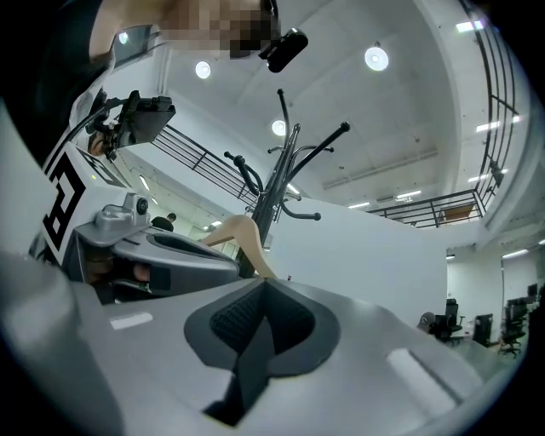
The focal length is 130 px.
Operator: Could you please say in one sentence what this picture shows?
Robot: A fisheye view from a gripper shows a wooden hanger and a dark coat rack in a bright, high-ceilinged indoor space, with a person leaning in at the top left.
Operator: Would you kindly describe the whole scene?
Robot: This is a wide-angle view of a large white room with round ceiling lights and an upper level with dark railings. Grey gripper parts fill the foreground, and another grey device with a black-and-white marker is on the left near a person whose face is blurred. Dark office chairs can be seen in the background on the right.
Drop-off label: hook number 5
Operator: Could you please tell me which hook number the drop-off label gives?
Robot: Hook number 5
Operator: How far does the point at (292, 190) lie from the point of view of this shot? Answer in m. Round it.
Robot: 5.5 m
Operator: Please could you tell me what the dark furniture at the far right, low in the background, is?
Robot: Office chairs
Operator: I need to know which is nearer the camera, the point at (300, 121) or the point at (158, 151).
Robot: The point at (158, 151)
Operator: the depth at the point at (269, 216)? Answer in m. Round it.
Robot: 0.3 m
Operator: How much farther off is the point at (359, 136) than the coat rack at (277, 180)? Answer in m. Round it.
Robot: 3.2 m
